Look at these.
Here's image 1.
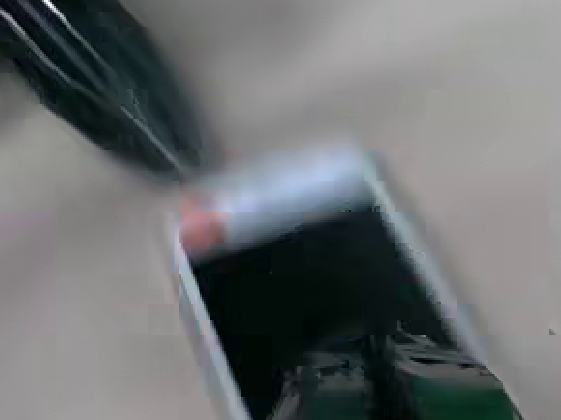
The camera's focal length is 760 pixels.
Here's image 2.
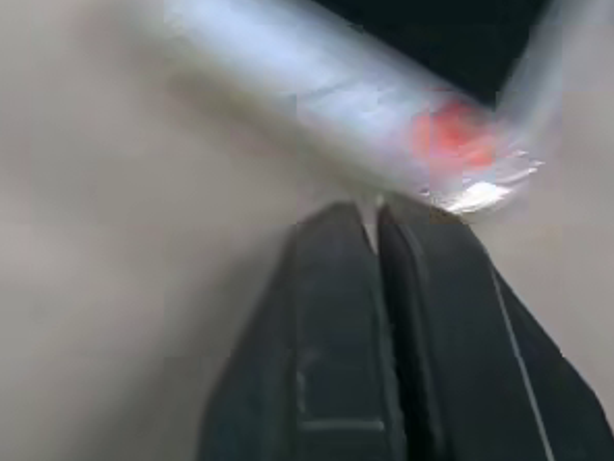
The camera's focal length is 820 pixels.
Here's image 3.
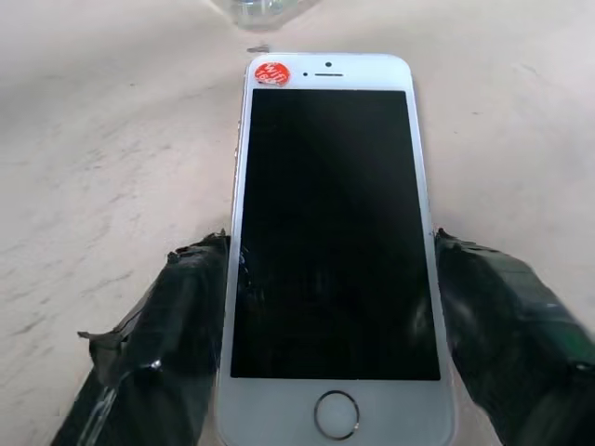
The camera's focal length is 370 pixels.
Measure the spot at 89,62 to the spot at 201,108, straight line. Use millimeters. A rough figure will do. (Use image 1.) About 34 mm.
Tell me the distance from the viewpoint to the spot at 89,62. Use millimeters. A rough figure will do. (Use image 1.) About 196 mm.
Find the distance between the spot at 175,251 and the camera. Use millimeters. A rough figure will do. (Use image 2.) About 97 mm.
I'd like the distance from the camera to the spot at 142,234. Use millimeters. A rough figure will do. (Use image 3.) About 107 mm.
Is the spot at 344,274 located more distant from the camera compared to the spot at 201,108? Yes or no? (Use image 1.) No.
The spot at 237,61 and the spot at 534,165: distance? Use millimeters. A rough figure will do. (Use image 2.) About 47 mm.
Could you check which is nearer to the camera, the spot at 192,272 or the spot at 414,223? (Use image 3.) The spot at 192,272.
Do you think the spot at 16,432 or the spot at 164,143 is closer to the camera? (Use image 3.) The spot at 16,432.
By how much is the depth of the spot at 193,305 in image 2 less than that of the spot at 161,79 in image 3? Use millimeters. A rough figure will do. 34 mm.
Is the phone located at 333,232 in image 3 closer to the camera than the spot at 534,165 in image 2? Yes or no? Yes.
